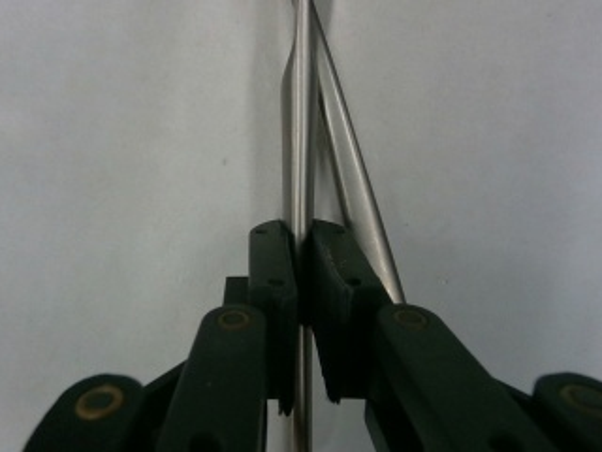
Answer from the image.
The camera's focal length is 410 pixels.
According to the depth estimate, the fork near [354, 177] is 10 centimeters from the camera.
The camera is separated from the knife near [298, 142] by 9 centimeters.
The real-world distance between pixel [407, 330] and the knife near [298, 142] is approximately 5 centimeters.
